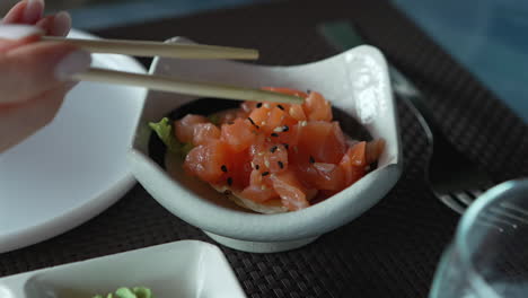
What depth would a depth sensor at the camera report for the fork near column 445, row 155? Roughly is fine. Don't use digits.
Answer:
twenty-four inches
Checking: how far is the chopstick near column 184, row 86 from my camera right now? Roughly is fine. Don't use digits.
Answer:
seventeen inches
How much farther away does pixel column 269, row 23 sit than pixel column 420, row 133? Roughly is fine. Don't use digits.
Answer:
five inches
From where this photo was taken, how far away is pixel column 274, row 116? Roughly is fine. Don't use digits.
Answer:
twenty-one inches
please estimate depth for pixel column 295, row 8
Roughly is fine. Don't use digits.
Answer:
thirty-one inches
